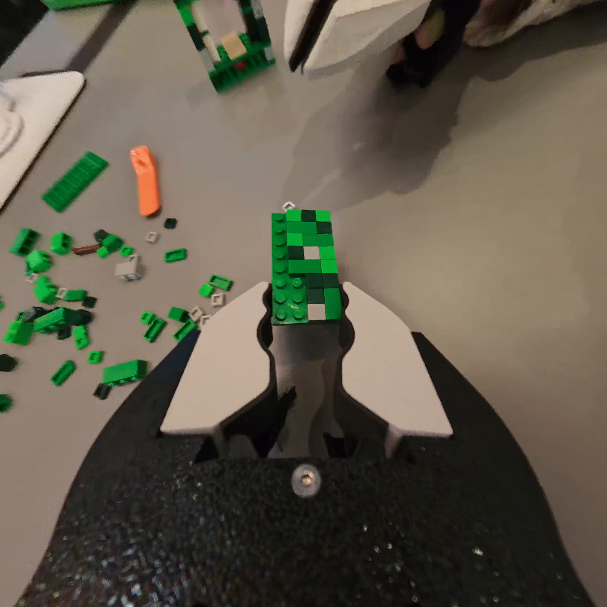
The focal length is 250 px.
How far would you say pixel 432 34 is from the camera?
0.127 meters

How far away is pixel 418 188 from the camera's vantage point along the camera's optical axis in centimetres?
16.8

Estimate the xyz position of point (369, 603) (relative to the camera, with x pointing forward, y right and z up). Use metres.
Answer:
(0.037, 0.009, -0.043)

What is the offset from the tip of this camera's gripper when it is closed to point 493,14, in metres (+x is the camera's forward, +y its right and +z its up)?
(0.037, 0.134, 0.196)

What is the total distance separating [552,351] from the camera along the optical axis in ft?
0.405

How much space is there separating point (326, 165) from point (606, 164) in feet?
0.544

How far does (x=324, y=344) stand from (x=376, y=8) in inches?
5.93

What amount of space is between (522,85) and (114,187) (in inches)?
13.08

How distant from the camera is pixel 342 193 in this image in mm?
179

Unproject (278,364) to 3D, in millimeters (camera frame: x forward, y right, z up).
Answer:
(149, -15, -36)

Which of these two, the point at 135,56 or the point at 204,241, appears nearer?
the point at 204,241

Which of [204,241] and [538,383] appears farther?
[204,241]

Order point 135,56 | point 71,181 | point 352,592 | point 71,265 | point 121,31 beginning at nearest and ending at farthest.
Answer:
point 352,592 → point 71,265 → point 71,181 → point 135,56 → point 121,31

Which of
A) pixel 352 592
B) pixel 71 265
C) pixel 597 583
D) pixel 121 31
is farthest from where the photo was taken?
pixel 121 31

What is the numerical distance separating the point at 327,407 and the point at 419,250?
106mm

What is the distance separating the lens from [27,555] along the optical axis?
0.461 ft

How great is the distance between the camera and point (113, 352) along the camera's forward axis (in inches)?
6.84

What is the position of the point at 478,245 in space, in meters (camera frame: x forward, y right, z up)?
(0.148, 0.101, 0.033)

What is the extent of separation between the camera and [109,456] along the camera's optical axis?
5.7 cm

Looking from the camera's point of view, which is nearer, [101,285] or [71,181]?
[101,285]

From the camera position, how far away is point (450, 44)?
0.134m

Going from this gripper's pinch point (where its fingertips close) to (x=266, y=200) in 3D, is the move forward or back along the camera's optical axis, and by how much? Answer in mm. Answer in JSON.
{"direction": "forward", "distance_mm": 47}

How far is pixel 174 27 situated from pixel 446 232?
40.9 cm

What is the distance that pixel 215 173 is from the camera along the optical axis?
212mm

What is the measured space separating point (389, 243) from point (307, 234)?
0.058m

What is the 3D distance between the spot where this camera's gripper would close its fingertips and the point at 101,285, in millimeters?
165

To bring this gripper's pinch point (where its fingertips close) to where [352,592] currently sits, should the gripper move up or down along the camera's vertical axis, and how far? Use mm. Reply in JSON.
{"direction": "down", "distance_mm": 52}
